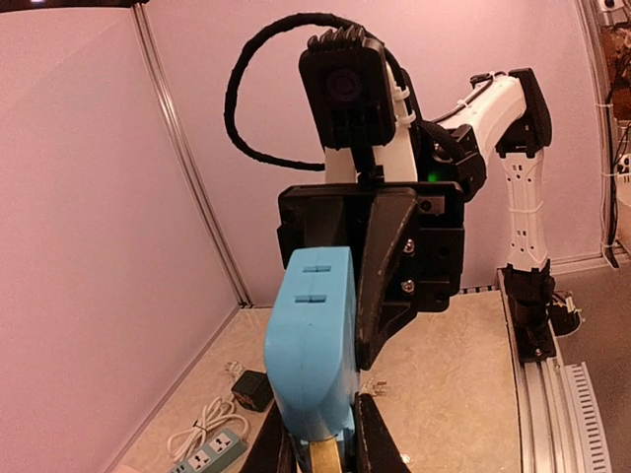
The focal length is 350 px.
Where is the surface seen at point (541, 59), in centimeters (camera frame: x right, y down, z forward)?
(46.0, -36.3, 54.4)

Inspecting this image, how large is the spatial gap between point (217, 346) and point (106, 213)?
42.5 cm

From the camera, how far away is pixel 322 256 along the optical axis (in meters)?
0.095

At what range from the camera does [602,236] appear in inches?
24.83

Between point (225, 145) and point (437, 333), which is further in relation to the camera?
point (225, 145)

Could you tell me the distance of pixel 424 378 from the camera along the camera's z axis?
55.9cm

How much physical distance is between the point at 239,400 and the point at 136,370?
10.16 inches

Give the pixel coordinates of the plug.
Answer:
(379, 388)

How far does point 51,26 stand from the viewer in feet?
1.686

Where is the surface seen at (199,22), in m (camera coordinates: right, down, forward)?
(-0.296, -0.544, 0.732)

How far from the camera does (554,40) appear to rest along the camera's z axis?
51.7 cm

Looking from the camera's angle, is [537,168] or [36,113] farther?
[36,113]

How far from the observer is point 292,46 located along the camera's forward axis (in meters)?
0.698

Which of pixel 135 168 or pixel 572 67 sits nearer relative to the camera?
pixel 572 67

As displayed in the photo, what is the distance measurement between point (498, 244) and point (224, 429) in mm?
712

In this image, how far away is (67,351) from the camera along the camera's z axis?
0.525 meters

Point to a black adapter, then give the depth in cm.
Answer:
(253,389), 58.2 cm

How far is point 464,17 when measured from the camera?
1.841 ft

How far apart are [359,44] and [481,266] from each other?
786 mm
